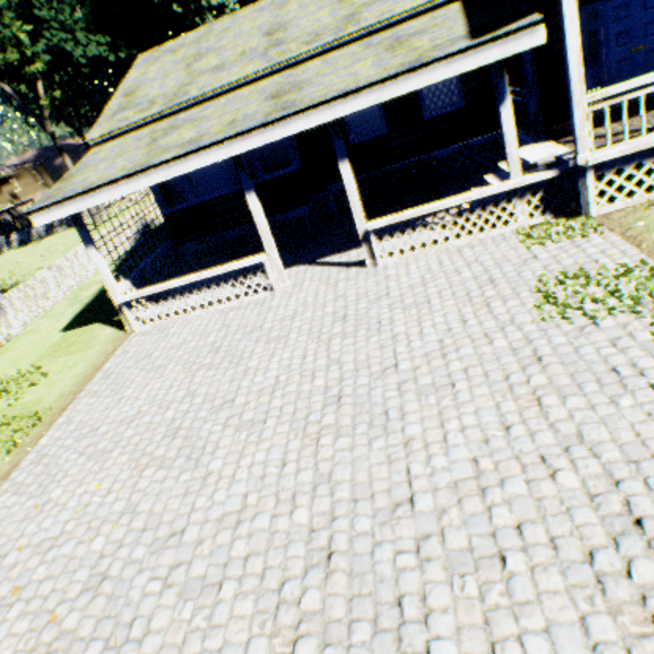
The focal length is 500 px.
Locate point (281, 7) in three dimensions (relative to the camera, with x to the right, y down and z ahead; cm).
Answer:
(-149, -991, 1552)

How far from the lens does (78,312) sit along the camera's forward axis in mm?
15342

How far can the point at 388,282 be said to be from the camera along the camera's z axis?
32.5ft

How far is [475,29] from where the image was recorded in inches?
359

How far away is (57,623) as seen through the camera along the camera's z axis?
4779mm

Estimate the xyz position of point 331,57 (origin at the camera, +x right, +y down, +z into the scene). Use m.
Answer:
(0.05, -6.18, 11.60)

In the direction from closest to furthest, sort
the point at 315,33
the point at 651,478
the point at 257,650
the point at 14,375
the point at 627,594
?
the point at 627,594, the point at 257,650, the point at 651,478, the point at 14,375, the point at 315,33

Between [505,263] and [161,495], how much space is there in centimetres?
672

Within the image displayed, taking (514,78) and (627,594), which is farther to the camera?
(514,78)

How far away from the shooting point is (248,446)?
6.49m

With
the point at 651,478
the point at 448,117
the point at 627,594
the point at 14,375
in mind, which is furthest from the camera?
the point at 448,117

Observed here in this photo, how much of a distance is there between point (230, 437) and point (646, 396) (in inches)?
188

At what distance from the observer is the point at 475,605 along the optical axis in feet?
12.9

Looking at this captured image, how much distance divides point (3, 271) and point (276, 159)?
20.1 meters

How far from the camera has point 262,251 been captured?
47.7ft

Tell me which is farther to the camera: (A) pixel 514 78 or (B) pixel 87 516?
(A) pixel 514 78

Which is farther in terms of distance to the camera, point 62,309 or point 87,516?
point 62,309

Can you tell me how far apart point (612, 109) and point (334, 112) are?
23.6 feet

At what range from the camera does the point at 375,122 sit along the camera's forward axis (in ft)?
75.7

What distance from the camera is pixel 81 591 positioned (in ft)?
16.6

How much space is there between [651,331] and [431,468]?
3103 millimetres

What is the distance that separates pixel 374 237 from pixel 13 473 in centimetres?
785

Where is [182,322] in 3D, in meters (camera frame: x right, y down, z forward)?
(-3.44, -0.12, 11.51)
